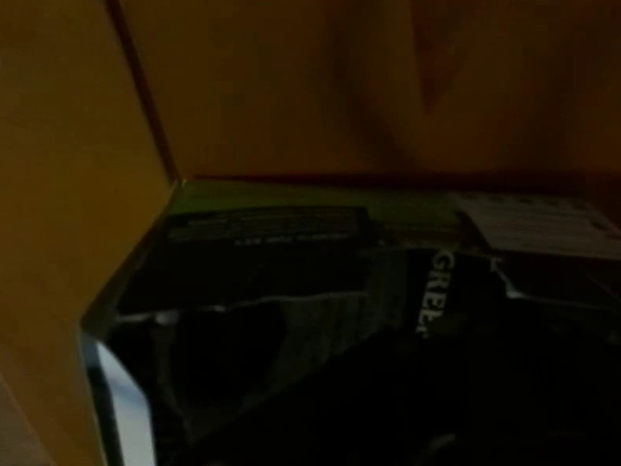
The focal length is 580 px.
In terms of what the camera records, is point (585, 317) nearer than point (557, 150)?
Yes

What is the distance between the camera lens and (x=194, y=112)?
17.8 centimetres

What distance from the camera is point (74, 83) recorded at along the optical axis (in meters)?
0.175

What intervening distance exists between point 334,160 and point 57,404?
141 millimetres

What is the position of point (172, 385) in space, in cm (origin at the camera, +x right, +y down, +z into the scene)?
(-2.7, 3.0, 11.9)

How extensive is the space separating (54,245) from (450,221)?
5.01 inches

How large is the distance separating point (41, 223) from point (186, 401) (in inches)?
4.05

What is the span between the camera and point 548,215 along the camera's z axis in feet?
0.552

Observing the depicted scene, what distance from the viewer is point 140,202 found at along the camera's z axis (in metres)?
0.192

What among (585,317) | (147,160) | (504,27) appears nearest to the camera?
(585,317)

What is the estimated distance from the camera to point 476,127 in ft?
0.585

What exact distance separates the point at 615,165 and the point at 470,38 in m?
0.068

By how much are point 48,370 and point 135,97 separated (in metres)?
0.109

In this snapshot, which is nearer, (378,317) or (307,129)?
(378,317)

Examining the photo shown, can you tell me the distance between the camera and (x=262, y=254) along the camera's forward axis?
0.138m

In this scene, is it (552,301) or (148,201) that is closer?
(552,301)

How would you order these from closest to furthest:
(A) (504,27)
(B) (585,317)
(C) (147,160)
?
(B) (585,317) → (A) (504,27) → (C) (147,160)

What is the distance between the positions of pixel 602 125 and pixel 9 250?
196mm

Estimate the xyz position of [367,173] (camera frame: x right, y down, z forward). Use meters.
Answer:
(0.019, -0.019, 0.186)

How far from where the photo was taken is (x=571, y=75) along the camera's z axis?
0.170 m

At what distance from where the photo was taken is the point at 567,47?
0.167 meters

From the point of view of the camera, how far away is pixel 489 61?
169mm

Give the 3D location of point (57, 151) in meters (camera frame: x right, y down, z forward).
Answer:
(-0.075, -0.024, 0.184)
